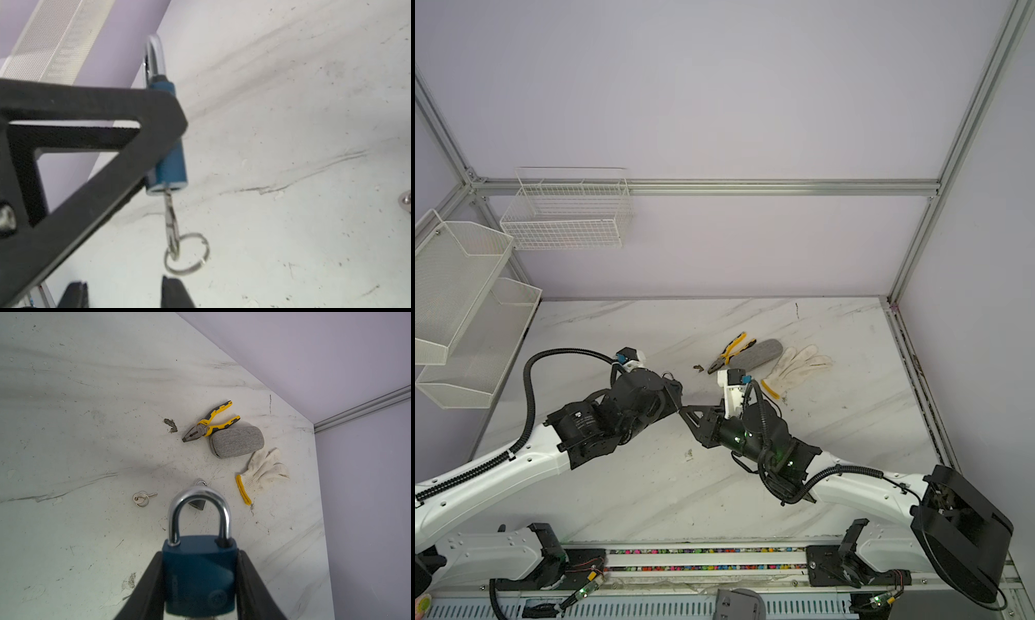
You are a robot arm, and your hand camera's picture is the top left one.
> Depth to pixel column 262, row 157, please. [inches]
Approximately 14.3 in.
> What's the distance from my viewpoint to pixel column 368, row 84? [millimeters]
Approximately 323 mm.
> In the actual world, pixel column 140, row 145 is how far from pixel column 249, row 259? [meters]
Approximately 0.248 m.
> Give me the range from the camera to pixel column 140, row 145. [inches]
Approximately 4.1 in.
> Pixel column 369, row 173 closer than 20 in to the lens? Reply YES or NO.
YES.
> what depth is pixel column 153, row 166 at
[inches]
Approximately 4.2 in.
